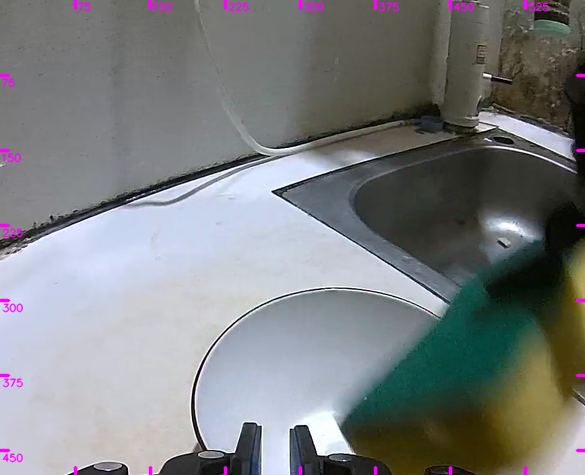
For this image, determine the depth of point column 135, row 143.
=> 41.7 centimetres.
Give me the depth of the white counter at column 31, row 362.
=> 25.7 centimetres.
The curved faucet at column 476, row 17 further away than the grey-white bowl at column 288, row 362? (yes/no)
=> Yes.
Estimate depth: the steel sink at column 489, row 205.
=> 62.8 centimetres.
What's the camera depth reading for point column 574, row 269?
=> 11.2 centimetres.
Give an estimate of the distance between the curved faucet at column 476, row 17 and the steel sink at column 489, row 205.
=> 26.5 centimetres.
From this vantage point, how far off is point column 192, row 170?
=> 47.0 centimetres.
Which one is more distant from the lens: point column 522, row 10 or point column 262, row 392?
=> Point column 522, row 10.
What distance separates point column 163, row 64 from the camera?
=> 39.8 centimetres.
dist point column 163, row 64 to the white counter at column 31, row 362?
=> 27.9 centimetres.
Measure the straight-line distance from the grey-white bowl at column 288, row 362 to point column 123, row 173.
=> 29.7 centimetres.
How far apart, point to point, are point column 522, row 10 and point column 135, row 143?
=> 63.8 centimetres.
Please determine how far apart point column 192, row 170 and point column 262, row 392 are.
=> 32.2 centimetres.
